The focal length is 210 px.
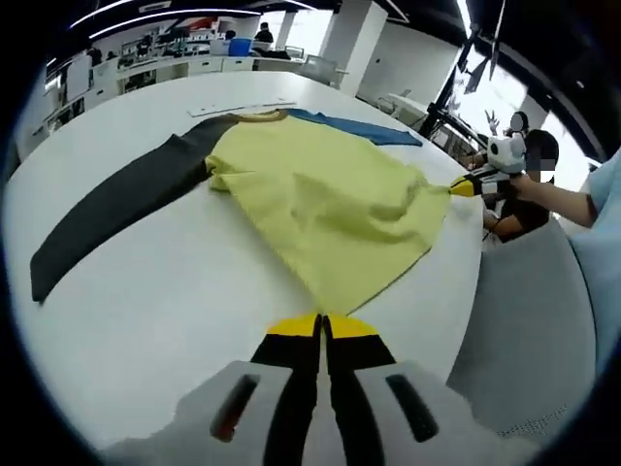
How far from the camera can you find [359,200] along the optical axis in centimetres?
22.7

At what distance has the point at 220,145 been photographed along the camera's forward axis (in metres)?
0.256

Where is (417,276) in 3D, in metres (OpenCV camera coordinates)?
(0.108, 0.053, 0.204)

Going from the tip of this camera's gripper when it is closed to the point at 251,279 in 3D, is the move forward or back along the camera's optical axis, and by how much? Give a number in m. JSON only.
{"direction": "forward", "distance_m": 0.030}

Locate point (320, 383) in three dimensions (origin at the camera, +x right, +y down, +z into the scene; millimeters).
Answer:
(0, 110, 114)

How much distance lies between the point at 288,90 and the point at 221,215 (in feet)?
1.983

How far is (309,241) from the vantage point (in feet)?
0.619

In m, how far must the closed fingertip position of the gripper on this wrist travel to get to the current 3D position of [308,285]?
0.037

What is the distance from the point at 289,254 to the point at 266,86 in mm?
661

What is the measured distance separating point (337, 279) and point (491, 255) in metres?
0.301

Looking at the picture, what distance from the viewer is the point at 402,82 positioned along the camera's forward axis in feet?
11.960

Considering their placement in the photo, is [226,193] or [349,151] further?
[349,151]

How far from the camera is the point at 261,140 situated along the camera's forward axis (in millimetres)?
289

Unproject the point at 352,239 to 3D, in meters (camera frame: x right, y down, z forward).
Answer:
(0.033, 0.011, 0.207)

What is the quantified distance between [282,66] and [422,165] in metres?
2.817

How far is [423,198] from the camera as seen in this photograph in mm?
304

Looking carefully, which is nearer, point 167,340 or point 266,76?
point 167,340

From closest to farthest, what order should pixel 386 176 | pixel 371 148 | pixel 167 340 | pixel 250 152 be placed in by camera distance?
pixel 167 340 < pixel 250 152 < pixel 386 176 < pixel 371 148

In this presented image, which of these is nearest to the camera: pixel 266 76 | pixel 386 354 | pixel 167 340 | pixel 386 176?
pixel 386 354

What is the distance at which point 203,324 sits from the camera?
0.386 feet

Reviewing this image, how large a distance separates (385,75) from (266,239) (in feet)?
17.858

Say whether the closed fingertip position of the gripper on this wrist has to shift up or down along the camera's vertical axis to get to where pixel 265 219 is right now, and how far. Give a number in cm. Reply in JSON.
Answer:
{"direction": "up", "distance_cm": 5.8}

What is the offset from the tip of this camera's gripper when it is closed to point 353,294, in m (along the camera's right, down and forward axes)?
(0.031, 0.006, 0.043)

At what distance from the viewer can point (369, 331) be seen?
0.290 ft

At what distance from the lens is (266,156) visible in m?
0.262

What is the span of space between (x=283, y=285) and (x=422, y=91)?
203.49 inches

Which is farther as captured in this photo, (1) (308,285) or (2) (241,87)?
(2) (241,87)
